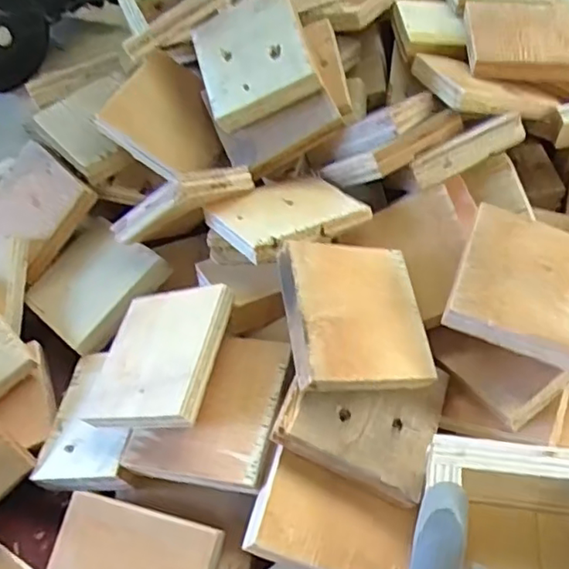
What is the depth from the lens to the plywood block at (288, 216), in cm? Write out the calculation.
Opposite edges: (204, 208), (372, 215)
Actual size parallel to the image plane ≈ 11.8 cm
Apparent size = √((372 - 204)² + (215 - 208)²) = 168 px
Focal length ≈ 610 px
Distance from the camera = focal length × actual size / apparent size = 610 × 11.8 / 168 = 42.8 cm
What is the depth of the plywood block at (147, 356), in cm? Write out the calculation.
Opposite edges: (81, 418), (227, 287)
Actual size parallel to the image plane ≈ 12.4 cm
Apparent size = √((227 - 81)² + (418 - 287)²) = 196 px
Distance from the camera = focal length × actual size / apparent size = 610 × 12.4 / 196 = 38.6 cm
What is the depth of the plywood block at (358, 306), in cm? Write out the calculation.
Opposite edges: (285, 313), (421, 314)
Actual size parallel to the image plane ≈ 8.3 cm
Apparent size = √((421 - 285)² + (314 - 313)²) = 136 px
Distance from the camera = focal length × actual size / apparent size = 610 × 8.3 / 136 = 37.2 cm
